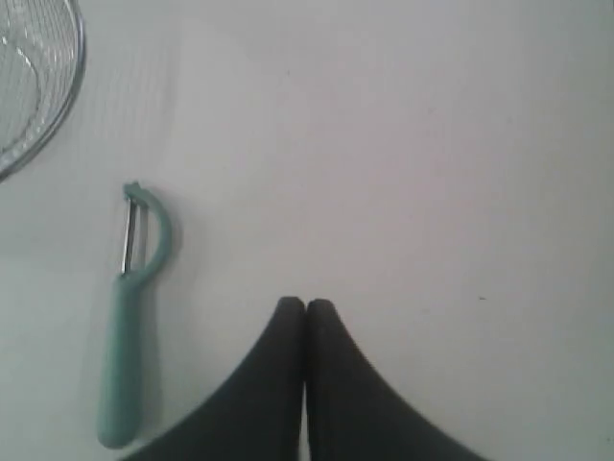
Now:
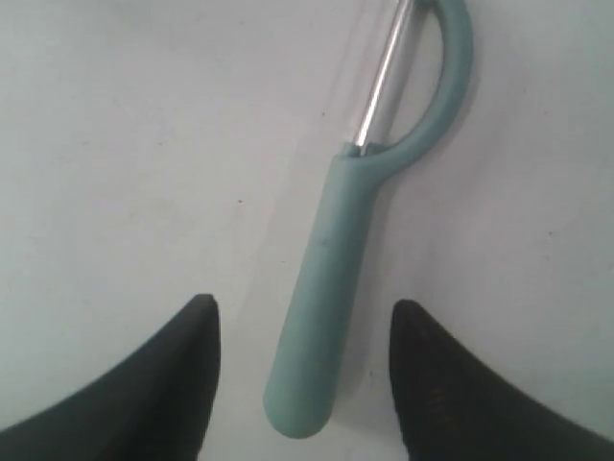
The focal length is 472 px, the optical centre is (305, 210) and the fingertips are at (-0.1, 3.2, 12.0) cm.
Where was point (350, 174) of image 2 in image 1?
[121, 286]
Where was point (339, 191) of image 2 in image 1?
[117, 297]
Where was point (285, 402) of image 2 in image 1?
[107, 424]
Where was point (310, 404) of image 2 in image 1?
[121, 420]
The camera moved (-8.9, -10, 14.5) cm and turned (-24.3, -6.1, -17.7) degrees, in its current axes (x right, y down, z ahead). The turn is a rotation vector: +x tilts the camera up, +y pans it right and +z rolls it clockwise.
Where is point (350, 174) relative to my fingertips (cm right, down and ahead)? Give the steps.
Same point in image 1: (121, 286)
Lens distortion: small
Corrected for the turn = (121, 286) rotated by (24.3, 6.1, 17.7) degrees = (187, 32)
Disparity in x = 187 - 350 = -163 px
Pixels from centre = 187 - 305 = -118 px
Depth = (focal length * move right - pixels from centre * move ahead) / disparity = (472 * (-8.9) - (-118) * 14.5) / (-163) = (-4200.8 - (-1711)) / (-163) = -2489.8 / (-163) = 15.3 cm
Right of the camera = (x - centre x) * depth / focal length = (350 - 305) * 15.3 / 472 = 1.5 cm
Down from the camera = (y - centre y) * depth / focal length = (174 - 210) * 15.3 / 472 = -1.2 cm
Offset = (right, down, depth) - fingertips = (1.5, -1.2, 15.3) - (-0.1, 3.2, 12.0) = (1.6, -4.4, 3.3) cm
Between the fingers? no
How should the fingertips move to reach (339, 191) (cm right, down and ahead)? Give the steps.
Same point in image 1: (117, 297)
Lens distortion: small
Corrected for the turn = (117, 297) rotated by (24.3, 6.1, 17.7) degrees = (181, 42)
Disparity in x = 181 - 339 = -158 px
Pixels from centre = 181 - 305 = -124 px
Depth = (focal length * move right - pixels from centre * move ahead) / disparity = (472 * (-8.9) - (-124) * 14.5) / (-158) = (-4200.8 - (-1798)) / (-158) = -2402.8 / (-158) = 15.2 cm
Right of the camera = (x - centre x) * depth / focal length = (339 - 305) * 15.2 / 472 = 1.1 cm
Down from the camera = (y - centre y) * depth / focal length = (191 - 210) * 15.2 / 472 = -0.6 cm
Offset = (right, down, depth) - fingertips = (1.1, -0.6, 15.2) - (-0.1, 3.2, 12.0) = (1.2, -3.8, 3.2) cm
Between the fingers? no
